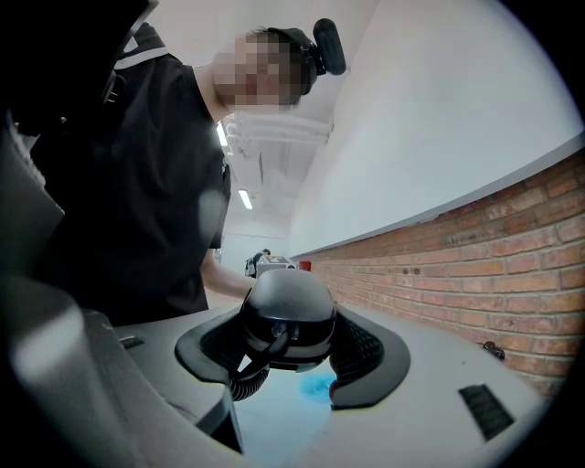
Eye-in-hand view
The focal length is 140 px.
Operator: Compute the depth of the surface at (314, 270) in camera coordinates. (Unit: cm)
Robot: Looks like 204.3 cm.
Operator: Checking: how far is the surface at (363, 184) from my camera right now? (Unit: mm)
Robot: It's 797 mm away.
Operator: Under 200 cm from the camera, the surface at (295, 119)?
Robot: yes
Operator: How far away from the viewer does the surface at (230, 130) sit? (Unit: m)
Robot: Its depth is about 1.391 m.
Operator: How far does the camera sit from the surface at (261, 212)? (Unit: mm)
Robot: Depth: 4572 mm.
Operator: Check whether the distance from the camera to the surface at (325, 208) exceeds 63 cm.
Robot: yes
